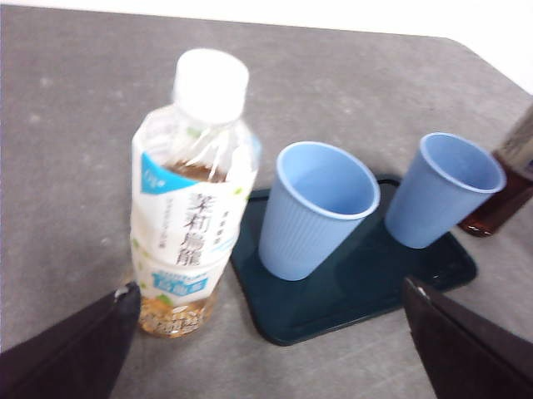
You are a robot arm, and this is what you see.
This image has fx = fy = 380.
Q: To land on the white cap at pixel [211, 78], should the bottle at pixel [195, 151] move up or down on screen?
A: Up.
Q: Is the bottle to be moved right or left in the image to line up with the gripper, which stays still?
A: Right.
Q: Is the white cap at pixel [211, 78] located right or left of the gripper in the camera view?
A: Left.
